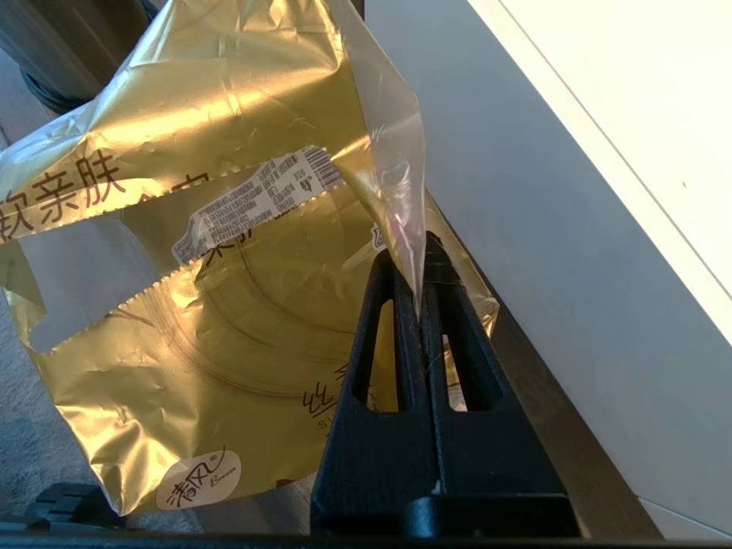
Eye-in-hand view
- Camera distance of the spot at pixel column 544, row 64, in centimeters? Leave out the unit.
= 33.4
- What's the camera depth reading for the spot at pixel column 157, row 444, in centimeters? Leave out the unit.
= 14.6
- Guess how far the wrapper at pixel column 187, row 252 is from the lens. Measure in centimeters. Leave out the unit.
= 13.7
